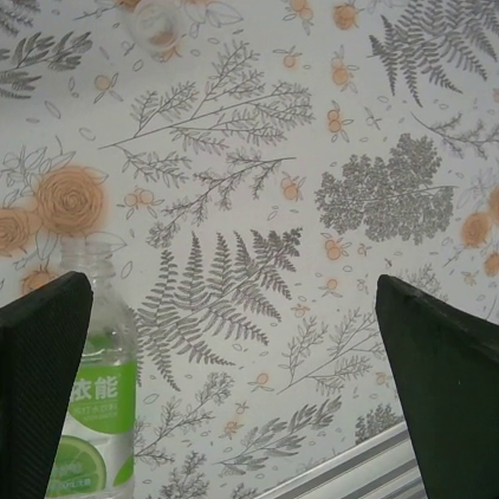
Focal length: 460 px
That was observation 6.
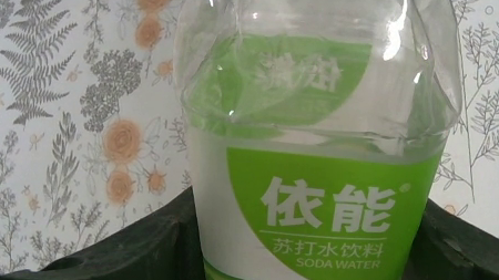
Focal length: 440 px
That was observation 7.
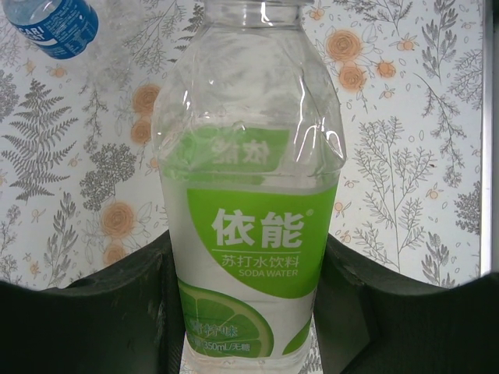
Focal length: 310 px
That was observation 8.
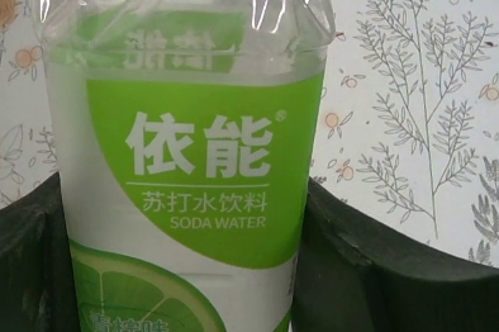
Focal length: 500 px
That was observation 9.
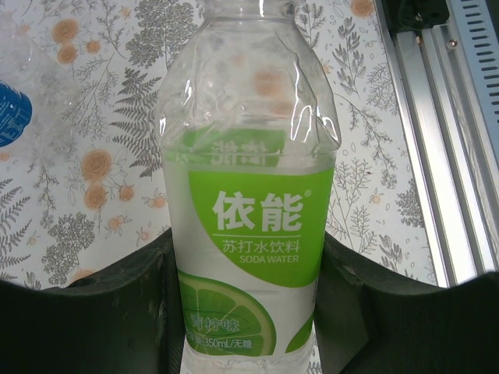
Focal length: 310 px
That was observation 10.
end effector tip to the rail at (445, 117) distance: 31.7 centimeters
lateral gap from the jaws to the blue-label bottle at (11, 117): left 23.7 centimeters
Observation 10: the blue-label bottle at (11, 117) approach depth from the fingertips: 16.2 centimeters
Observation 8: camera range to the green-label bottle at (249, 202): 8.5 centimeters
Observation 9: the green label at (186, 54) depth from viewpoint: 8.3 centimeters
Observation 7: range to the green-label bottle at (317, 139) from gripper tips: 6.8 centimeters
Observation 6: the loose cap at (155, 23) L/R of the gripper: left
